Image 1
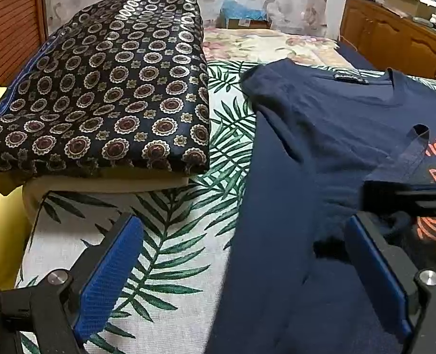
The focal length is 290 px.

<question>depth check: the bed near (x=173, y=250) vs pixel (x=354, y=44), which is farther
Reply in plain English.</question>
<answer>The farther one is pixel (x=354, y=44).</answer>
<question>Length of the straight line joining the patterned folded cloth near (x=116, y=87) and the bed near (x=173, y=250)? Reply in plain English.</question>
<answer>Around 0.121m, point to point.</answer>
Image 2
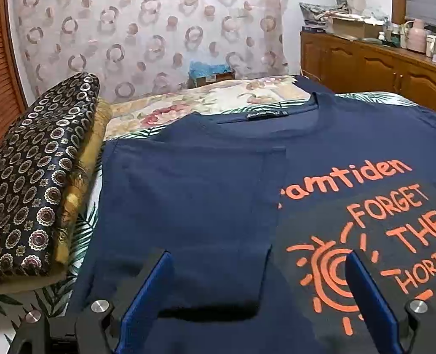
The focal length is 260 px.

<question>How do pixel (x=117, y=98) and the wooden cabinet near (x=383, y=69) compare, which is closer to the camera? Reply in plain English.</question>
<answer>The wooden cabinet near (x=383, y=69), I think.</answer>
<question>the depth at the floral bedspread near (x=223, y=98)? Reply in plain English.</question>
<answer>It's about 1.262m away.</answer>
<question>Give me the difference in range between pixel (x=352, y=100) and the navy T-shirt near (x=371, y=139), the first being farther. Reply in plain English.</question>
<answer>Something like 0.086m.</answer>
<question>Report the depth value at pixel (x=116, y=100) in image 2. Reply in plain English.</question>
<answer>1.949m from the camera.</answer>
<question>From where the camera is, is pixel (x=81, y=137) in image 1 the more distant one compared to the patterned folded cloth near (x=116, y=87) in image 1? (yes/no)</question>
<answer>no</answer>
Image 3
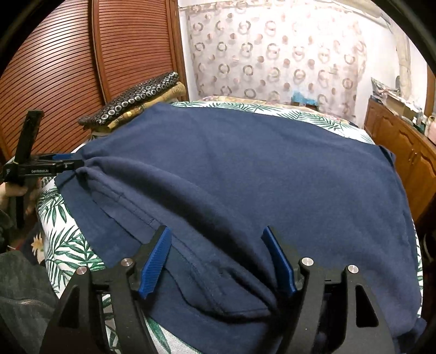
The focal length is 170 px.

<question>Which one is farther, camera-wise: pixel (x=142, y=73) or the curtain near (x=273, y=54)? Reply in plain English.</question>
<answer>That's the curtain near (x=273, y=54).</answer>
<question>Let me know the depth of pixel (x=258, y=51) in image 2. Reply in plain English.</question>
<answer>Its depth is about 2.009m.</answer>
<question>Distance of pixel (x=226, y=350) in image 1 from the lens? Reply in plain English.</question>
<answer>Close to 0.133m.</answer>
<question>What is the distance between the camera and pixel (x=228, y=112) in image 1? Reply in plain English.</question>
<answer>The camera is 0.298m from pixel (x=228, y=112) in image 1.</answer>
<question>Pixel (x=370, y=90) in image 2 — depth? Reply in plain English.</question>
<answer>It's about 1.493m away.</answer>
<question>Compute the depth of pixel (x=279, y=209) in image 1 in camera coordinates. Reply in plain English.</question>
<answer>It's roughly 0.204m from the lens.</answer>
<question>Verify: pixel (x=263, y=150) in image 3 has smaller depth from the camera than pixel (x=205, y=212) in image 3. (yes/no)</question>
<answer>no</answer>
